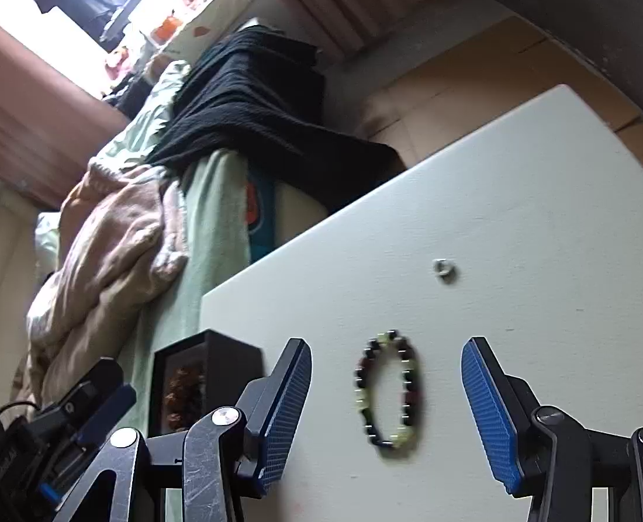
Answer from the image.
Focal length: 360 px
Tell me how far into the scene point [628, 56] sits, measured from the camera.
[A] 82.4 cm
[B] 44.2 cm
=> [B]
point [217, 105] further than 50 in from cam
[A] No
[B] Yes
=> [A]
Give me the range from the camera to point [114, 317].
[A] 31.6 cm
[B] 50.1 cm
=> [B]
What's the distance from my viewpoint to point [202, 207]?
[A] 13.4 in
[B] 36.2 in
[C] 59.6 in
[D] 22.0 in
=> [D]
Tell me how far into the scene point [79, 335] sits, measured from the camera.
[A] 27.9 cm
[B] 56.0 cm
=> [B]
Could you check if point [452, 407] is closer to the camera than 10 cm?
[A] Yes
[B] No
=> [B]
